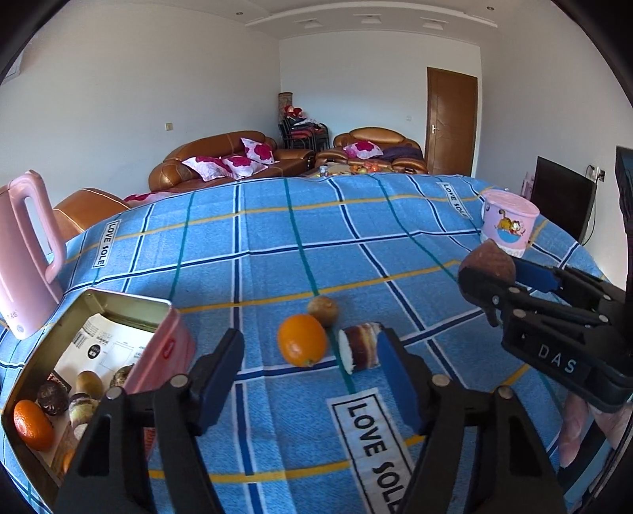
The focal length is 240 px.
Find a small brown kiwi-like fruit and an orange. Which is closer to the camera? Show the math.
Small brown kiwi-like fruit: at (321, 307), depth ≈ 19.4 cm
Orange: at (302, 339), depth ≈ 16.0 cm
Comparison: 16.0 < 19.4
Answer: orange
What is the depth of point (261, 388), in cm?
15.4
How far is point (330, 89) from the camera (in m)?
3.29
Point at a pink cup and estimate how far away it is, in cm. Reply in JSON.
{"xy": [508, 216], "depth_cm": 25.1}
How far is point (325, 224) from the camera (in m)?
0.33
